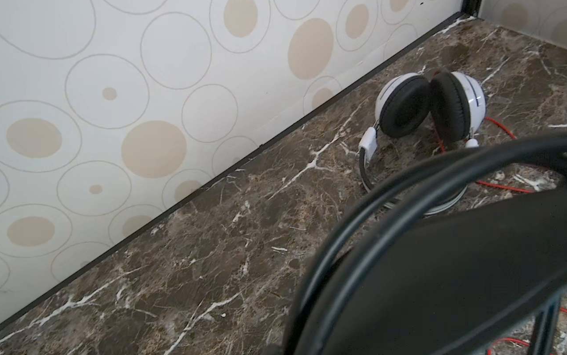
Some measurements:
How far does point (220, 296) sit from the white headset located at (404, 109) (cm)? Tell me briefly. Answer: Straight line: 39.5 cm.
Depth check: which is nearer the camera, point (544, 43) or the white headset located at (404, 109)? Tell me briefly. Answer: the white headset located at (404, 109)
What's the camera's distance to point (2, 319) (cm)? Tell me briefly. Answer: Approximately 53.5 cm.
what depth is point (220, 296) at
In cm, please. Tell me briefly. Answer: About 43.7 cm from the camera.
distance camera point (148, 26)
In cm, please. Tell me briefly. Answer: Close to 41.7 cm.
